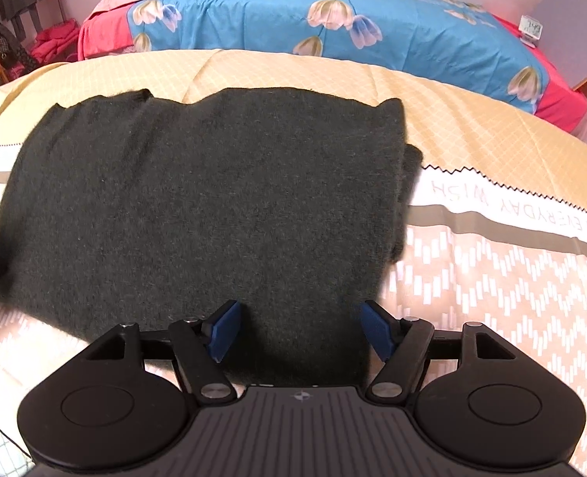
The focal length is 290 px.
Question: Point to the dark green knit garment, then give the depth in millimetres. If something is missing from the image, reply N/A.
Answer: 201,200, 215 mm

